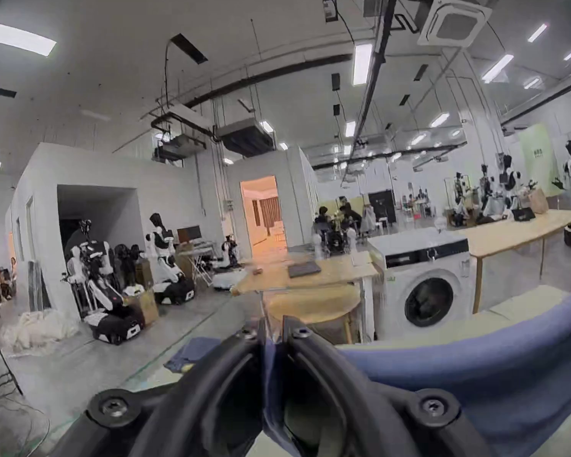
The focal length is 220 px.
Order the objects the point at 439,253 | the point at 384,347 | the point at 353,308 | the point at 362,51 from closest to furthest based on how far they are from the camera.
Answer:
the point at 384,347, the point at 439,253, the point at 353,308, the point at 362,51

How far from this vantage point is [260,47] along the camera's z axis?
4017mm

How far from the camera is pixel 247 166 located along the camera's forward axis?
6.38 meters

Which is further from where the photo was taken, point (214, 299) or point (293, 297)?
point (214, 299)

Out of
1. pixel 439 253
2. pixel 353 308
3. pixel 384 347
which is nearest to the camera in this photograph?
pixel 384 347

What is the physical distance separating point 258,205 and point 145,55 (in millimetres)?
5249

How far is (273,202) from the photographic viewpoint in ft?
21.62

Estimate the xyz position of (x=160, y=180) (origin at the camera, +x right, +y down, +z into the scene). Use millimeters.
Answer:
(-3109, -1200, 4751)

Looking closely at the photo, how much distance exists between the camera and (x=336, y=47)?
4.04 meters

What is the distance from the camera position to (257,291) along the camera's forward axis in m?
1.36

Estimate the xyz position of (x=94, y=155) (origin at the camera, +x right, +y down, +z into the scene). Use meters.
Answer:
(-3.667, -1.405, 2.947)

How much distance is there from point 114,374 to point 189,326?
1146mm

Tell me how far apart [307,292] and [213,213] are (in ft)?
15.39

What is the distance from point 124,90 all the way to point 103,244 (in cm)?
479.6

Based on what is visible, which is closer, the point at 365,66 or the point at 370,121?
the point at 365,66

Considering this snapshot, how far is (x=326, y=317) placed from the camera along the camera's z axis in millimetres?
1403

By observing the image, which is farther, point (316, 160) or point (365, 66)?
point (316, 160)

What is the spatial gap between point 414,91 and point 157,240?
32.634 feet

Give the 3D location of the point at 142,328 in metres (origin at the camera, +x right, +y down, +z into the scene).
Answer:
(-1.805, 1.302, 2.200)

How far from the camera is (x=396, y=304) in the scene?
1.17 meters

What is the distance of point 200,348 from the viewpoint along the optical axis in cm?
84.3

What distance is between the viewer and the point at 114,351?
164.9 centimetres

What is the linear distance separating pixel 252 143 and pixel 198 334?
4745 millimetres
